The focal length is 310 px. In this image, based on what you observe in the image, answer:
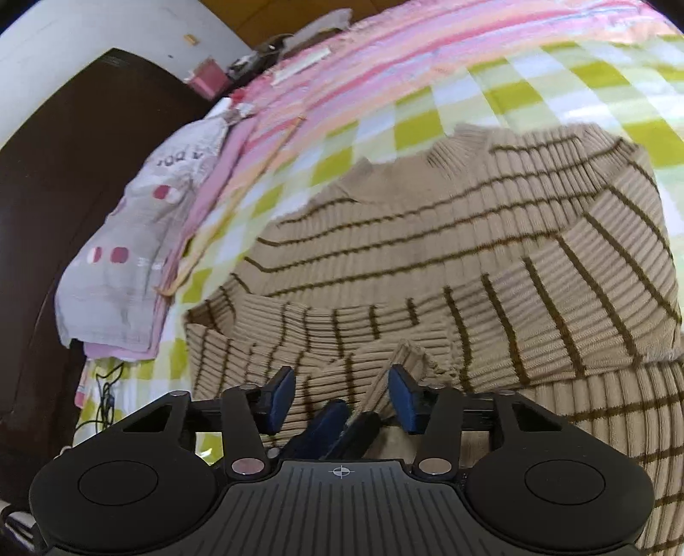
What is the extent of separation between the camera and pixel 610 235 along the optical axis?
13.0 centimetres

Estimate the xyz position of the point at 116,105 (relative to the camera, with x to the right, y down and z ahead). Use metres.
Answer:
(-0.799, -0.669, 0.764)

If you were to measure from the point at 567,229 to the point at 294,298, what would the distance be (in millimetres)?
218

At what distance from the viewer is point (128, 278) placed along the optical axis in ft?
1.45

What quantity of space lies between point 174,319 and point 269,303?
0.24m

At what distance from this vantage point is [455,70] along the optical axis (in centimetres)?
32.8

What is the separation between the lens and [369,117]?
15.20 inches

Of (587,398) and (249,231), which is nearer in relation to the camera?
(587,398)

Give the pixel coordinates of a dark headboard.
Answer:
[64,180]

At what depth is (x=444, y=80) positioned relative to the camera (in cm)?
33.1

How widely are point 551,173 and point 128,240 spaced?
598 mm

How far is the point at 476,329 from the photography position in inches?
6.96

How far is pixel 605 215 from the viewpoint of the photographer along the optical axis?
0.441 ft

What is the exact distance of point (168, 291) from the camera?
44.4 cm

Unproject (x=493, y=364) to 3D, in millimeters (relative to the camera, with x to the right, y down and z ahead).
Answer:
(80, 36, 154)

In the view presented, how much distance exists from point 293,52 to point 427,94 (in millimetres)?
981

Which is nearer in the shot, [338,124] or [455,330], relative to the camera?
[455,330]

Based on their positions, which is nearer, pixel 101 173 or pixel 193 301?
pixel 193 301
